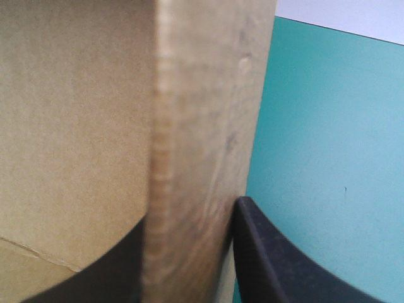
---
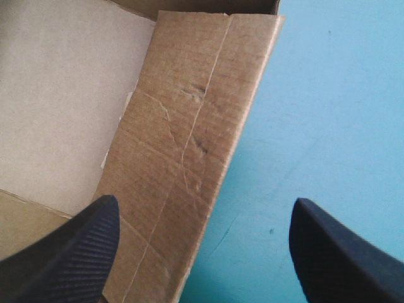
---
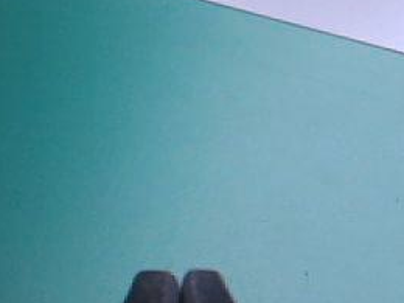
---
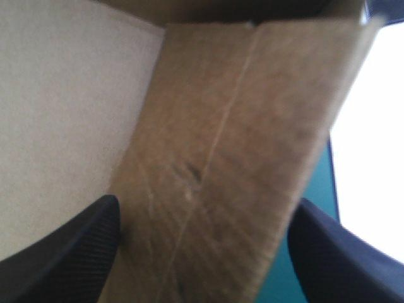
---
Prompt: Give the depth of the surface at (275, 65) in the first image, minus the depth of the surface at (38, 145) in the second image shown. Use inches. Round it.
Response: 8 in

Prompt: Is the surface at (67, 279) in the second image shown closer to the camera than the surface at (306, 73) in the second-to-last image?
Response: yes

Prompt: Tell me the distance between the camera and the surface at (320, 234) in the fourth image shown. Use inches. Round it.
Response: 4 in

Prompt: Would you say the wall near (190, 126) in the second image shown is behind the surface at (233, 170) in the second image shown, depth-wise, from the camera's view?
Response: no

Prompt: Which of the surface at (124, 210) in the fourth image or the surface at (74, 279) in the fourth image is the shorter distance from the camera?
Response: the surface at (74, 279) in the fourth image

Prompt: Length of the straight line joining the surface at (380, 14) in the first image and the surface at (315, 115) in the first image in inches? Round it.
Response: 7 in

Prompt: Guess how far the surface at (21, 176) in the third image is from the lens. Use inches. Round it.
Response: 21 in

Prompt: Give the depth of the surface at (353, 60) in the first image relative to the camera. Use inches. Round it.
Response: 17 in

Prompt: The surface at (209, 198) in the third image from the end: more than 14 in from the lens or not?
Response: no

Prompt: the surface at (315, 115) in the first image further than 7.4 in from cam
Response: yes

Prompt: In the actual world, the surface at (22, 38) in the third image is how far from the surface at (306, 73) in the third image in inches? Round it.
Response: 9 in

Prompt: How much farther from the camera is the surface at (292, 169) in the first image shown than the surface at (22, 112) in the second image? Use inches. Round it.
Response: 5 in

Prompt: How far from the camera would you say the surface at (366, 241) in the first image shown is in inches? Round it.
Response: 13 in

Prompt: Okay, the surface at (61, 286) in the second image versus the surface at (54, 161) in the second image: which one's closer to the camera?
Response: the surface at (61, 286) in the second image

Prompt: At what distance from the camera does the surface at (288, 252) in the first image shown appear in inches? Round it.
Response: 3 in

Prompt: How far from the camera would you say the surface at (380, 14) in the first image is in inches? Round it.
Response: 17 in

